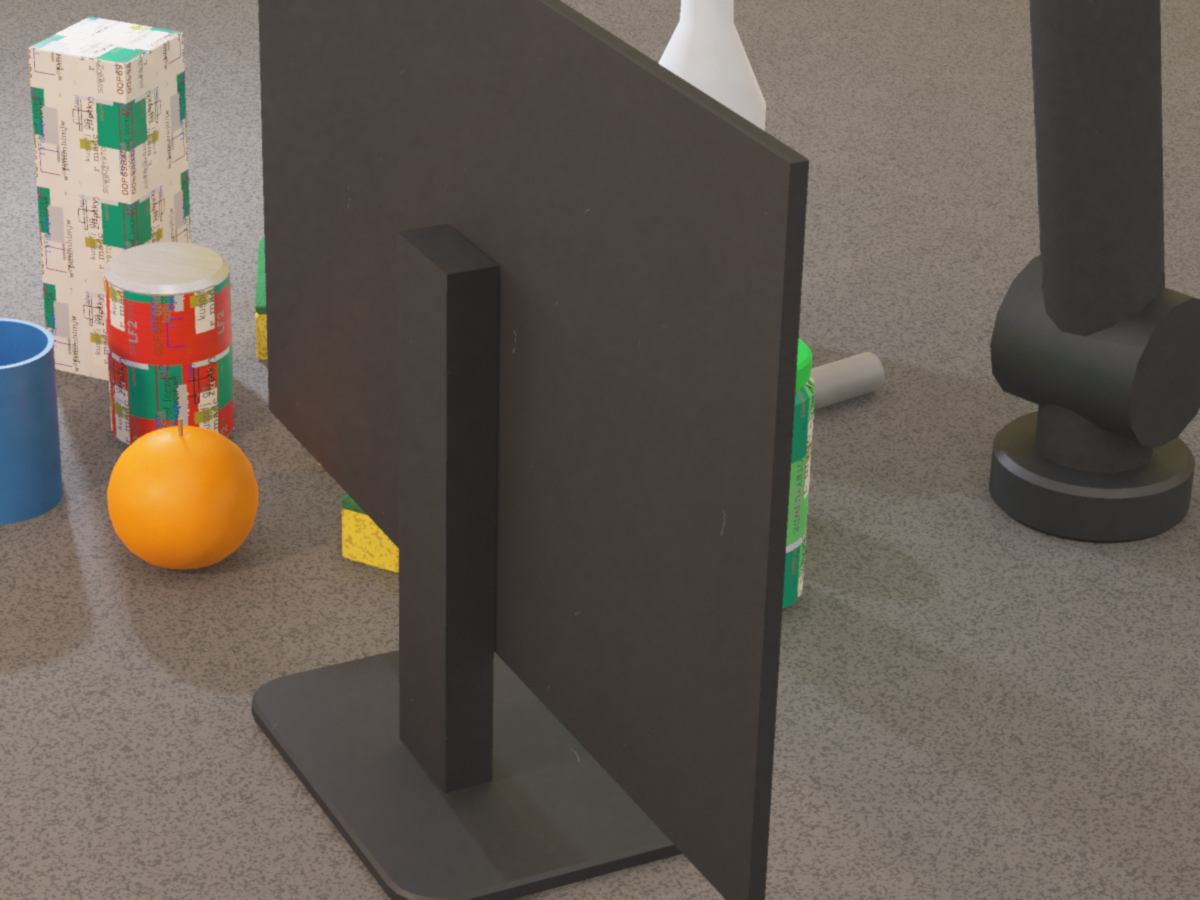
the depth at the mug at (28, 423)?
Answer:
approximately 5.5 feet
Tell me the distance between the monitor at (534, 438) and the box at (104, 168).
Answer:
approximately 1.9 feet
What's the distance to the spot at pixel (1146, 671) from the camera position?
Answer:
approximately 5.2 feet
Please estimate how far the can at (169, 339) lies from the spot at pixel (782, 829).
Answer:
approximately 1.7 feet
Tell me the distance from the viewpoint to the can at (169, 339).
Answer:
approximately 5.7 feet
